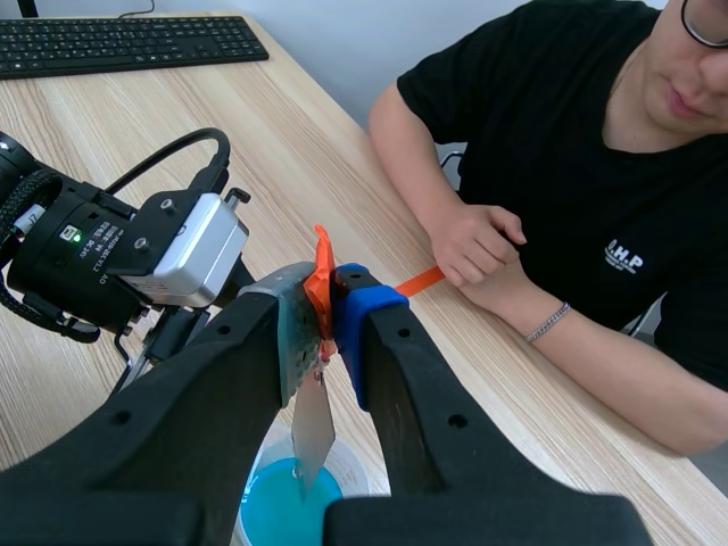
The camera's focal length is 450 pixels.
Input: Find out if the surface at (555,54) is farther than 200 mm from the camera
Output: yes
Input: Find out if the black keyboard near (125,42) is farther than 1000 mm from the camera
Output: no
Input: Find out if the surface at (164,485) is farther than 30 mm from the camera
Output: yes
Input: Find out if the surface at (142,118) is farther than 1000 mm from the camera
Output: no
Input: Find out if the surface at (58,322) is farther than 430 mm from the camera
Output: no
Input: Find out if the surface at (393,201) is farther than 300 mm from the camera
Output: yes
